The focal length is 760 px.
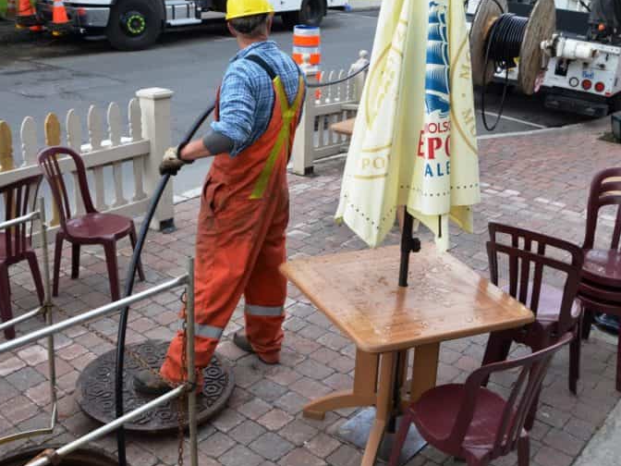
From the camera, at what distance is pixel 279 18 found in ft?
61.2

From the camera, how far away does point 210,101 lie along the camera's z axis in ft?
35.8

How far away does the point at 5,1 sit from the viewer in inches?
749

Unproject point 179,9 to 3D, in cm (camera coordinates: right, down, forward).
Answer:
(-267, -455, 1536)

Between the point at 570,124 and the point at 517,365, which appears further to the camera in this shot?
the point at 570,124

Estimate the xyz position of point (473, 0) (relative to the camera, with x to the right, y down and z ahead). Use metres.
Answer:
(2.52, -3.58, 11.52)

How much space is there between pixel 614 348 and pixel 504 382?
96 centimetres

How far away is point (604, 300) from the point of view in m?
4.47

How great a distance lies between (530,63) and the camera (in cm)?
495

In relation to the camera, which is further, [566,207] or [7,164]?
[566,207]

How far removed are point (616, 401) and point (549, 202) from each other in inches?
140

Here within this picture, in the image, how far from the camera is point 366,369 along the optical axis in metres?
3.81

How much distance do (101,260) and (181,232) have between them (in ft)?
2.60

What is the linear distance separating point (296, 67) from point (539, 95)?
9664 mm

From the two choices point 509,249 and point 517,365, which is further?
point 509,249

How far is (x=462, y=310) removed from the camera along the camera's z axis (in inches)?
136

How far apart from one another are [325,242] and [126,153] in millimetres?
1737

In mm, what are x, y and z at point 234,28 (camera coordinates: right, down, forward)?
(-382, -1027, 3778)

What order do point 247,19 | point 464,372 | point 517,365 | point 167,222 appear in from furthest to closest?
point 167,222 → point 464,372 → point 247,19 → point 517,365

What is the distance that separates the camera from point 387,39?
3.28 m

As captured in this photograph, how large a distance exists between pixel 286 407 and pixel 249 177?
125cm

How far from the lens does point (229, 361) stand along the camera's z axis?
14.5 feet

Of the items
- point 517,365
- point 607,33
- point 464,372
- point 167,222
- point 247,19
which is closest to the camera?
point 517,365
